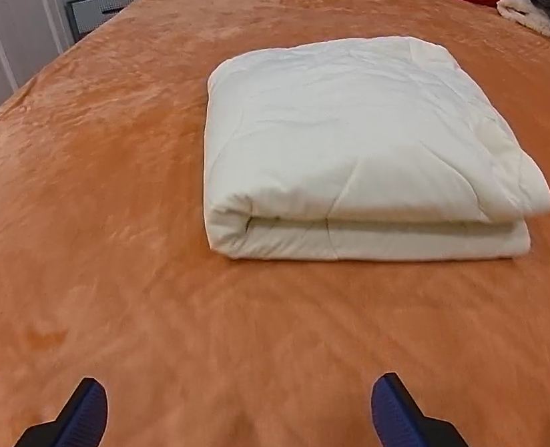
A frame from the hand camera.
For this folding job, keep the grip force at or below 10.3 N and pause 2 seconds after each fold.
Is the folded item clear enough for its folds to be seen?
Yes, it is clear enough that its folds can be seen.
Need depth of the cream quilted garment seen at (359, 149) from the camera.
25.8 cm.
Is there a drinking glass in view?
No, there is no drinking glass in view.
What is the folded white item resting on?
A soft orange-brown cover
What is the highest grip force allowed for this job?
The highest grip force allowed is 10.3 N.
